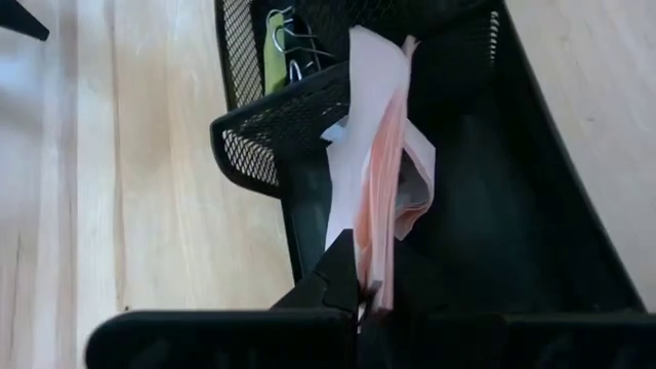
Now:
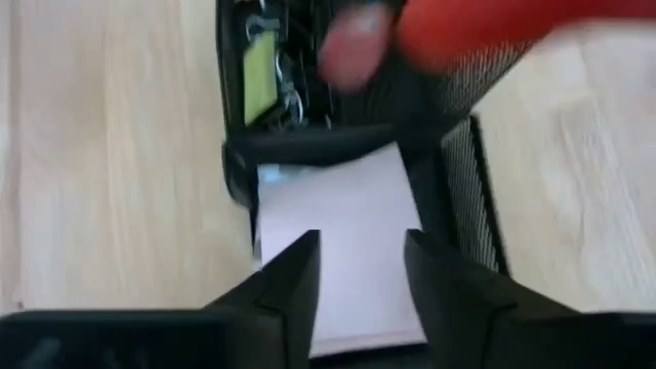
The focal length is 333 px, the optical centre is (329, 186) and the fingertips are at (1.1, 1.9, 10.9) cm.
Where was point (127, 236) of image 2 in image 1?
[191, 240]
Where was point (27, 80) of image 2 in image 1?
[122, 124]
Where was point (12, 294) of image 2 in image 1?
[123, 298]
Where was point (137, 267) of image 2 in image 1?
[201, 268]
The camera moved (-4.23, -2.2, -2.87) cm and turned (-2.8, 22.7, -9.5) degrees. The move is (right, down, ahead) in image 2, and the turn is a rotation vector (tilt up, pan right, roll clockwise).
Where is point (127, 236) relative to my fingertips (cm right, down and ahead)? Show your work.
Same point in image 1: (191, 240)
Lens distortion: small
Corrected for the turn = (191, 240) rotated by (2.8, -22.7, 9.5) degrees = (-13, 194)
Disparity in x = -13 - 127 = -140 px
Pixels from centre = -13 - 329 = -342 px
Depth = (focal length × move right - pixels from centre × move ahead) / disparity = (333 × (-4.23) - (-342) × (-2.87)) / (-140) = (-1408.59 - 981.54) / (-140) = -2390.13 / (-140) = 17.1 cm
Right of the camera = (x - centre x) × depth / focal length = (127 - 329) × 17.1 / 333 = -10.4 cm
Down from the camera = (y - centre y) × depth / focal length = (236 - 186) × 17.1 / 333 = 2.6 cm
Offset = (right, down, depth) - fingertips = (-10.4, 2.6, 17.1) - (1.1, 1.9, 10.9) = (-11.5, 0.7, 6.2) cm
Between the fingers? no
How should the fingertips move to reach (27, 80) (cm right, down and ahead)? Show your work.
Same point in image 1: (122, 124)
Lens distortion: small
Corrected for the turn = (122, 124) rotated by (2.8, -22.7, 9.5) degrees = (-120, 11)
Disparity in x = -120 - 27 = -147 px
Pixels from centre = -120 - 329 = -449 px
Depth = (focal length × move right - pixels from centre × move ahead) / disparity = (333 × (-4.23) - (-449) × (-2.87)) / (-147) = (-1408.59 - 1288.63) / (-147) = -2697.22 / (-147) = 18.3 cm
Right of the camera ≈ -16.8 cm
Down from the camera ≈ -5.9 cm
Offset = (right, down, depth) - fingertips = (-16.8, -5.9, 18.3) - (1.1, 1.9, 10.9) = (-17.9, -7.8, 7.4) cm
Between the fingers? no
